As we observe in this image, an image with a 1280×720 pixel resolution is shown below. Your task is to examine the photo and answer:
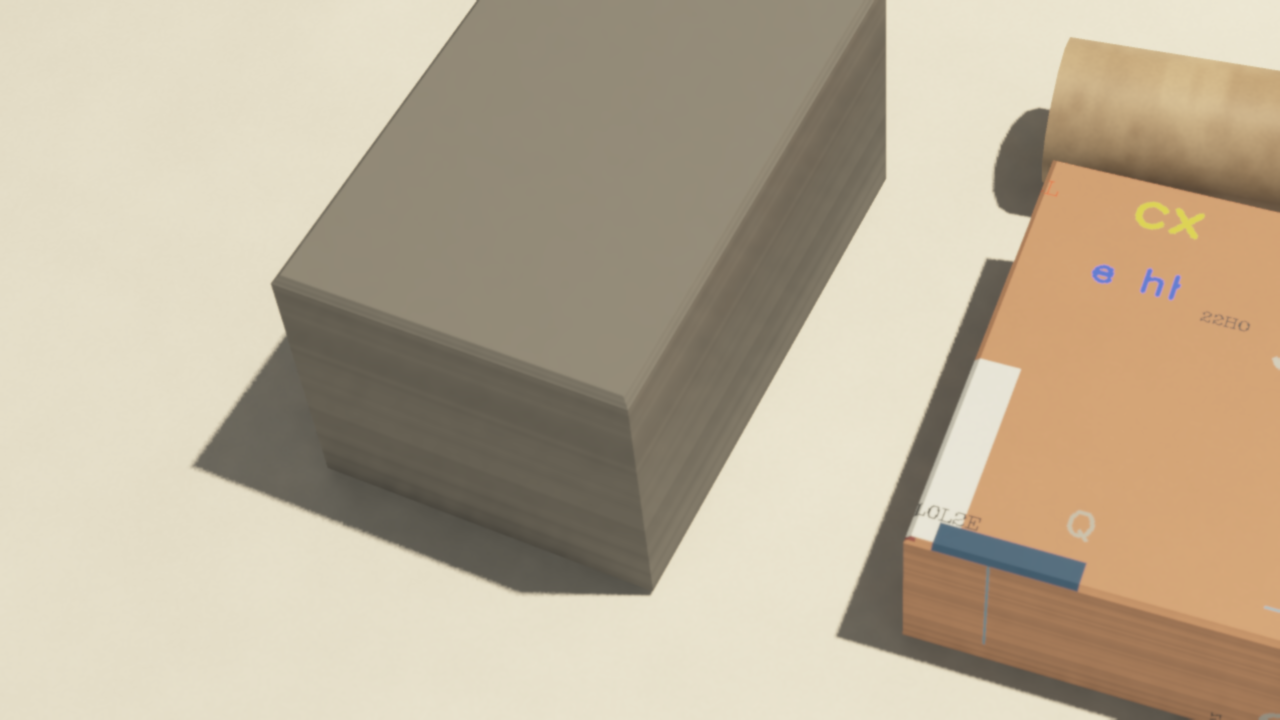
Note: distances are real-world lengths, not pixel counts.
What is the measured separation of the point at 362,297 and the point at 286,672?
0.202ft

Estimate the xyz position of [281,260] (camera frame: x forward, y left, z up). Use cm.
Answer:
(42.5, 6.2, 1.7)

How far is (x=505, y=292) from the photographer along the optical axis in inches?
13.90

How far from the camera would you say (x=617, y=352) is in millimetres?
345

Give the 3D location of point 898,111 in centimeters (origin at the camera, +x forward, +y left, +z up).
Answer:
(43.5, -4.5, 4.4)

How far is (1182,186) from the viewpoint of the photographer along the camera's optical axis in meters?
0.40

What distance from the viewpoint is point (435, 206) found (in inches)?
14.34

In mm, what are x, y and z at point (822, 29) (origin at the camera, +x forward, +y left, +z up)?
(380, -28, 51)

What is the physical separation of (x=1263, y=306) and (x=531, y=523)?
115 mm

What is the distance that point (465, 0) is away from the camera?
461 mm

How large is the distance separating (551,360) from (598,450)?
0.053 ft

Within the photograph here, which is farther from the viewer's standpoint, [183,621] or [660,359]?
[183,621]

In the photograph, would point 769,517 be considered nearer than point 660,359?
No

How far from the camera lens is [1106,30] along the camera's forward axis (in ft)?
1.45

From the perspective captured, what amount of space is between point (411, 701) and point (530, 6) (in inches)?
4.31

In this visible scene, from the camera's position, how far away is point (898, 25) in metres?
0.45

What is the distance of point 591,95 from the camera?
0.38 meters

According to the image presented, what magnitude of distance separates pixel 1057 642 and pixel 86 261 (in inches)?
7.16

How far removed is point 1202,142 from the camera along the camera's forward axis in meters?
0.40
